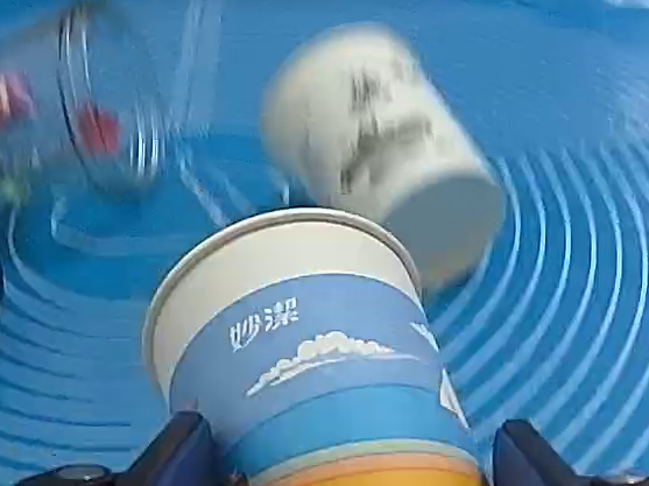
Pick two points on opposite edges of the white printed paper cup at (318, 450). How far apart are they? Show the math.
True size ≈ 4.0 cm
Edge pixels: (232, 482), (456, 402)
Size in pixels = sqrt((456 - 232)^2 + (482 - 402)^2) = 238 px
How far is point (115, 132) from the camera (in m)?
0.327
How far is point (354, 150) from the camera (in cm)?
28.9
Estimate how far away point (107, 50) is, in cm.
31.5
